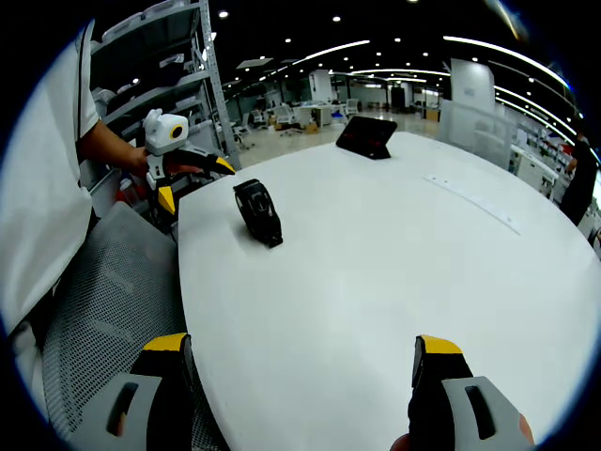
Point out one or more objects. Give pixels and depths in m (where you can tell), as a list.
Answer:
- tape measure [258,211]: 0.286 m
- mesh chair [104,301]

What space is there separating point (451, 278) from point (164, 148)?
19.02 inches

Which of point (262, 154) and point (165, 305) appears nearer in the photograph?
point (165, 305)

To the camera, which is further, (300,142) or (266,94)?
(266,94)

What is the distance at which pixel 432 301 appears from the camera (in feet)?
0.624

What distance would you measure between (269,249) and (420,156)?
55.5cm

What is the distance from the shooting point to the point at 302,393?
14.3 centimetres

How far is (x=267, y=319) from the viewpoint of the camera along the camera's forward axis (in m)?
0.208

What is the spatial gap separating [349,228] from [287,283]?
130 mm

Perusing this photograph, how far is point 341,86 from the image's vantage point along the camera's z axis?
4.626 m

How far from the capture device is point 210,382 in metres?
0.151

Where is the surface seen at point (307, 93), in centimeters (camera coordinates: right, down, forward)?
(14.3, -444.4, 491.4)

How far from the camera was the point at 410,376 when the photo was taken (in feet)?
0.444

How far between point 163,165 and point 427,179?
21.76 inches

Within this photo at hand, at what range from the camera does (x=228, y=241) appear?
1.046ft

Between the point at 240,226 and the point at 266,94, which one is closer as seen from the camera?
the point at 240,226

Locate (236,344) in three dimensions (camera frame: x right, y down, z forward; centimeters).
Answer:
(-7.3, 11.5, 18.7)

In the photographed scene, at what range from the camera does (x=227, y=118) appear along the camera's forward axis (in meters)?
0.913
